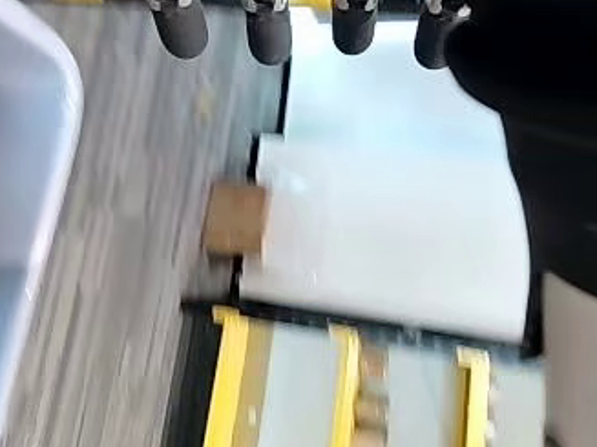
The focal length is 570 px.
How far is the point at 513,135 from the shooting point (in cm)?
6.4

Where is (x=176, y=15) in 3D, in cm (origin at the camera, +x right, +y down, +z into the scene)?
(-3.3, -5.7, 15.2)

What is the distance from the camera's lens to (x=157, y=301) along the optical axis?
4.355ft

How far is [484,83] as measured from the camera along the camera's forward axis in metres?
0.063

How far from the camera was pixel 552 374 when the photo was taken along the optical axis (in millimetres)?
73

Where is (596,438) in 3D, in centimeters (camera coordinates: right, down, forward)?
(3.5, 2.5, 7.0)

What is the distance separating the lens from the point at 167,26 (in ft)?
0.518

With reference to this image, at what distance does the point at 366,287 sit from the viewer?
69.83 inches

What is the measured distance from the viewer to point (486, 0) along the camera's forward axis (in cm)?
5.9

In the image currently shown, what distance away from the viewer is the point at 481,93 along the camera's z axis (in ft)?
0.210

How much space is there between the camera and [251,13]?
17.2 cm
